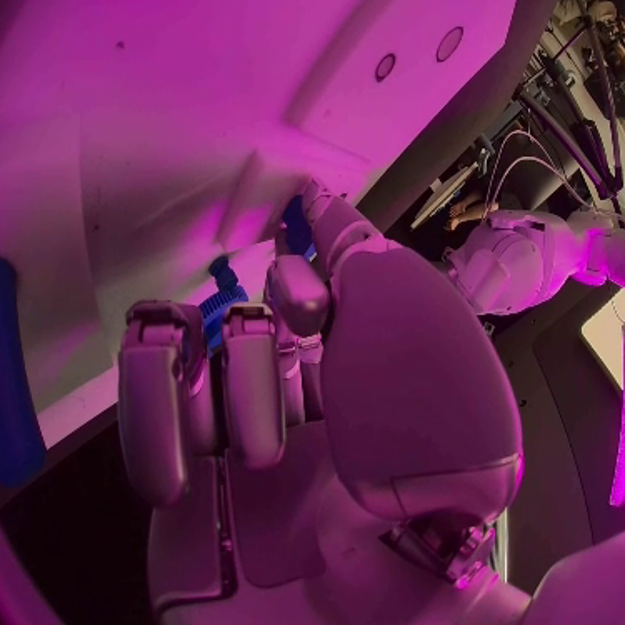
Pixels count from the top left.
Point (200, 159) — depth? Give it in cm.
7.0 cm
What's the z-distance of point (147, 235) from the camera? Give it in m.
0.078 m
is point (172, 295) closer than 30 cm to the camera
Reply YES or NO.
YES
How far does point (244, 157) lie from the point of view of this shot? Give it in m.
0.084 m
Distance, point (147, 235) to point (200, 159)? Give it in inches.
1.4 in
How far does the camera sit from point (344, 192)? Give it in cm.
16.1 cm
